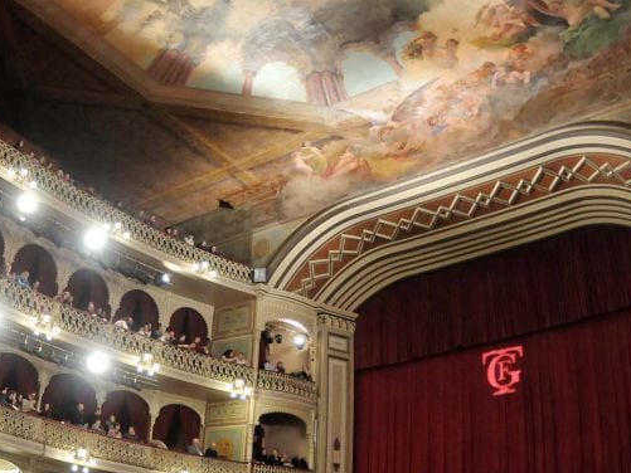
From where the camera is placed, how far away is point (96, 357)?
20.4m

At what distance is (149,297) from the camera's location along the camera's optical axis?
76.3 ft

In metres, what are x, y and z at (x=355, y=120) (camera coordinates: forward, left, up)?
(21.27, -0.87, 2.56)

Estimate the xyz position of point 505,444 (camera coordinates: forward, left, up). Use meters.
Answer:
(21.50, -4.07, -4.47)

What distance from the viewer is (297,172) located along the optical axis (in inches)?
892

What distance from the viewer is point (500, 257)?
916 inches

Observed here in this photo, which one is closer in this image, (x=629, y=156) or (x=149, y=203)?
(x=629, y=156)

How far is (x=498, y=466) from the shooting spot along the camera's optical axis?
2141 cm

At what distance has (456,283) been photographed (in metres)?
23.7

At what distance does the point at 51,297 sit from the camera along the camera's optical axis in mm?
20414

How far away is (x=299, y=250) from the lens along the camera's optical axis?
23349 millimetres

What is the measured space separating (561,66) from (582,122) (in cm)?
132

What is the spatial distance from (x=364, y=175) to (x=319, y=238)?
195cm

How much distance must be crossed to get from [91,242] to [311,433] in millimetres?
6948

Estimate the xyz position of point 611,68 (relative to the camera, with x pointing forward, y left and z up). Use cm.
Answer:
(1915, -572, 328)

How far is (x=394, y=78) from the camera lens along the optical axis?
66.3 ft

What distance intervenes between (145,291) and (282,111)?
223 inches

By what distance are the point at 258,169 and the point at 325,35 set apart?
4.35m

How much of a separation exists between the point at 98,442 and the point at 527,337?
9608 mm

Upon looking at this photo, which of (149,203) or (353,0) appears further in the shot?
(149,203)

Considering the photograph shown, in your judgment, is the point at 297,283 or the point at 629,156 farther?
the point at 297,283
